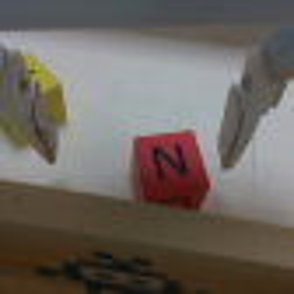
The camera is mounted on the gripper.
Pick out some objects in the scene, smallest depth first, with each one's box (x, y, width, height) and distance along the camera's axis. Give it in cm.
1. red letter cube: [133, 130, 77, 80]; 18.7 cm
2. yellow cube: [0, 52, 66, 95]; 21.5 cm

